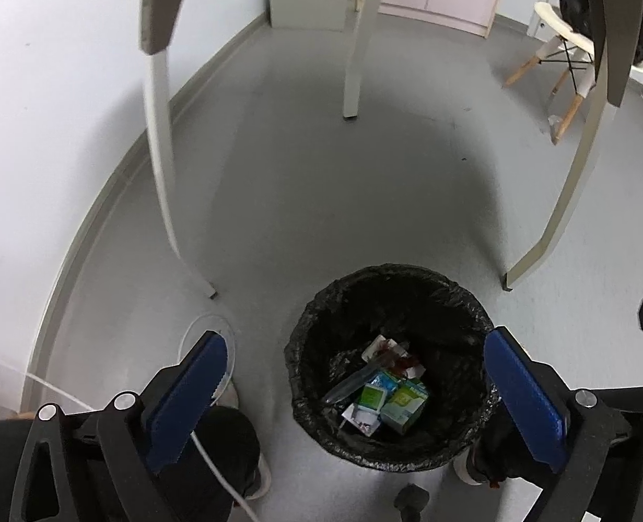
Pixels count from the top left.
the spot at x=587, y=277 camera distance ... 64.7 centimeters
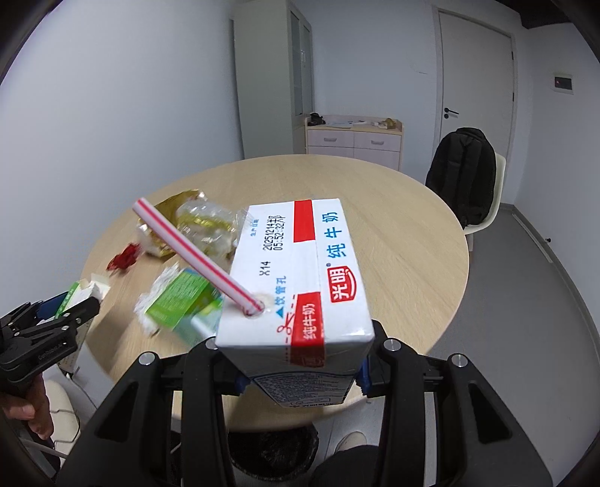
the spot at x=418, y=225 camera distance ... 36.6 centimeters
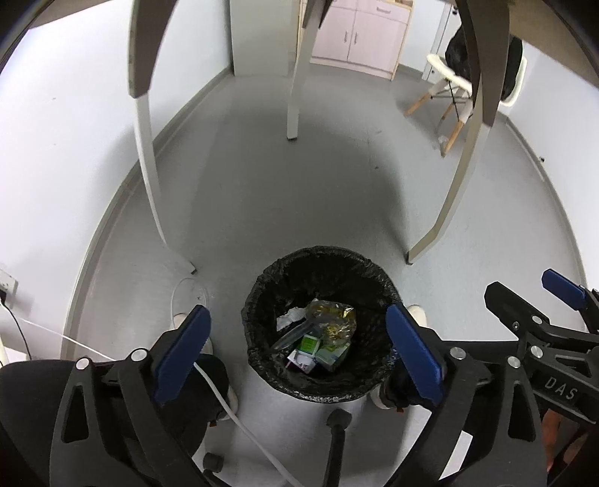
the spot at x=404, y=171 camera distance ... 85.3 centimeters
